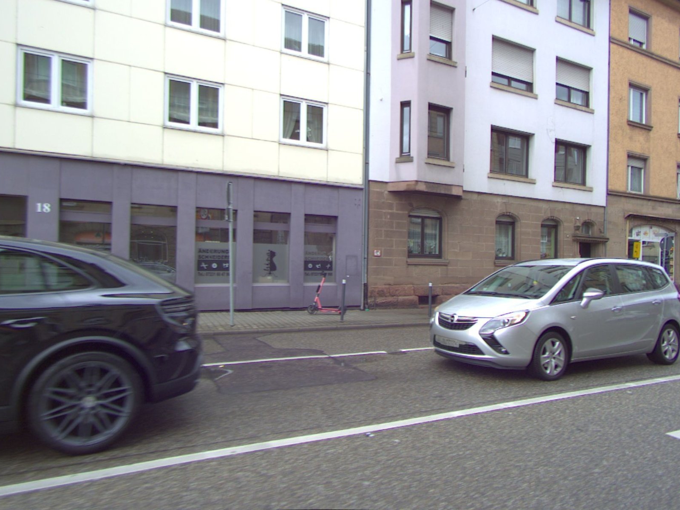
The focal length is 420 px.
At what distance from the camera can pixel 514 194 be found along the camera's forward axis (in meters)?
16.8

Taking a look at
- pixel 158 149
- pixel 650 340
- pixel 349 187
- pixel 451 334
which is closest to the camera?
pixel 451 334

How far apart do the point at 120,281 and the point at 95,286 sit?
0.19 m

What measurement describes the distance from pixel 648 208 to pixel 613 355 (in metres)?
17.9

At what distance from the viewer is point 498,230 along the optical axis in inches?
677

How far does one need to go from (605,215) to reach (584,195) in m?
1.83

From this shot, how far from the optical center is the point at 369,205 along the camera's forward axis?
13653 millimetres

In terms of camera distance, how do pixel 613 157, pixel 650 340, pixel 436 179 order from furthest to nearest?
pixel 613 157 → pixel 436 179 → pixel 650 340

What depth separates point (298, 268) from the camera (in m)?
12.5

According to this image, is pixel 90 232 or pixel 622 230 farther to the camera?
pixel 622 230

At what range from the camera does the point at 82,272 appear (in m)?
3.33

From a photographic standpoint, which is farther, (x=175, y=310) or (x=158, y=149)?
(x=158, y=149)

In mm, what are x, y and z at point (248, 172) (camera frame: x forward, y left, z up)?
(11766, 2600, 2233)

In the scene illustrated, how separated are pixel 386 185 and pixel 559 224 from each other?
8752 mm

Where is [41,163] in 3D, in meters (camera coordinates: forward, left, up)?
(9.60, 7.01, 2.06)

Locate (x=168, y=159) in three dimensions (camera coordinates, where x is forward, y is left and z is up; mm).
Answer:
(10854, 4519, 2409)

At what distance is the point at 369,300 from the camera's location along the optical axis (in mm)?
13615

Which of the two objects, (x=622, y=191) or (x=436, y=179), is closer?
(x=436, y=179)

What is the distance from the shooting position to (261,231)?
21.9 metres

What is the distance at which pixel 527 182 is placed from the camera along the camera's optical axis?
55.8 ft

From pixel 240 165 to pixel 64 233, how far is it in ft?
20.9

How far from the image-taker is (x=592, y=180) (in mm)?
18880

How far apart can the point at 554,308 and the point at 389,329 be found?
4609 mm
